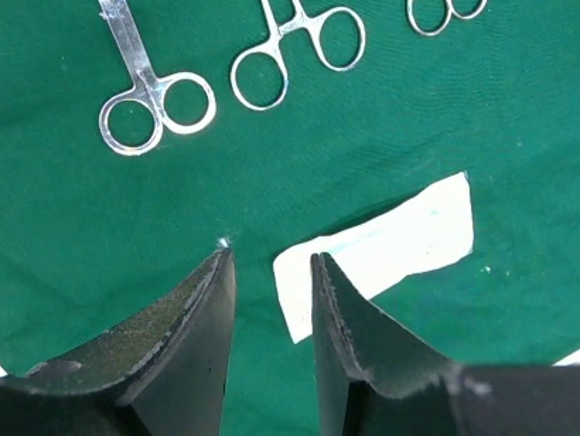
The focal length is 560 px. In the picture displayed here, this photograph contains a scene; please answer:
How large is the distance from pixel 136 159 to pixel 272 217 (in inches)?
2.99

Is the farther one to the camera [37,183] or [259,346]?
[259,346]

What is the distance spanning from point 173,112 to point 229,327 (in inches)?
5.46

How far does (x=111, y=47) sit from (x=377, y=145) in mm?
143

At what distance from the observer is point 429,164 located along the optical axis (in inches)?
12.41

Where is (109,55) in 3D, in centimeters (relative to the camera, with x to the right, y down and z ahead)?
(-7.7, -6.9, 23.3)

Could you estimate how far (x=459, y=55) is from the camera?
0.969 feet

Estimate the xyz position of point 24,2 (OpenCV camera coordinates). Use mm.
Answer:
(-104, -85, 215)

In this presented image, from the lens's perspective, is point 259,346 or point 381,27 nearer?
point 381,27

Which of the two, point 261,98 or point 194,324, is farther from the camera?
point 261,98

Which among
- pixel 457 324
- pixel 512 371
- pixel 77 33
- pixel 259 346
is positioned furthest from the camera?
pixel 457 324

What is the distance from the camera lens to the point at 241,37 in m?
0.250

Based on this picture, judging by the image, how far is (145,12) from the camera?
23.2cm

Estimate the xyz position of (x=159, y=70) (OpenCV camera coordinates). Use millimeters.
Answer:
(-58, -65, 243)

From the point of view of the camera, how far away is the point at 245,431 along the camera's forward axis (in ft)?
1.119

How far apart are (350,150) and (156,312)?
207mm

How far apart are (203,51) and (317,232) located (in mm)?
114

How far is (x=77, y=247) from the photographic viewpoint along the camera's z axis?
0.258m

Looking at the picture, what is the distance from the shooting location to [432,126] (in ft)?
1.004

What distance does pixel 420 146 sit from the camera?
30.8cm

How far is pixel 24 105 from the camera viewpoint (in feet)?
0.751

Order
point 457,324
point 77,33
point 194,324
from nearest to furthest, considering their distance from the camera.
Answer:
point 194,324, point 77,33, point 457,324

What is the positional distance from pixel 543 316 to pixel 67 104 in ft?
1.143
